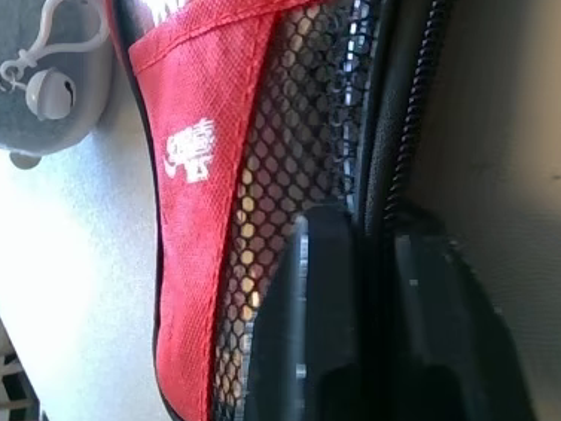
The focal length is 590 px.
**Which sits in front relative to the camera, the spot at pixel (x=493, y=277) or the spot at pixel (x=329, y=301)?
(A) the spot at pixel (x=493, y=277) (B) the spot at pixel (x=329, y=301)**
B

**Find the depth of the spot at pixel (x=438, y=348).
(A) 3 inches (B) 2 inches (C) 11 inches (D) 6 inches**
A

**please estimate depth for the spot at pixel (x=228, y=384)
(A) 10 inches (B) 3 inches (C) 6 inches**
C

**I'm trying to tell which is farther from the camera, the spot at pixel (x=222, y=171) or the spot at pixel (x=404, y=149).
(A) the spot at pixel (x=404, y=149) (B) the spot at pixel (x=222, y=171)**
B

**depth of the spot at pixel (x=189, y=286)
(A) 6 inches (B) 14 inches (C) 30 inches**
A

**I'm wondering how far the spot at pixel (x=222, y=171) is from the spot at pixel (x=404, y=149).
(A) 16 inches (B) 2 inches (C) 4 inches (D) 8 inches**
B

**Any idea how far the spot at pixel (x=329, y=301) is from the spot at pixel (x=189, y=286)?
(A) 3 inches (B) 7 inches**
A

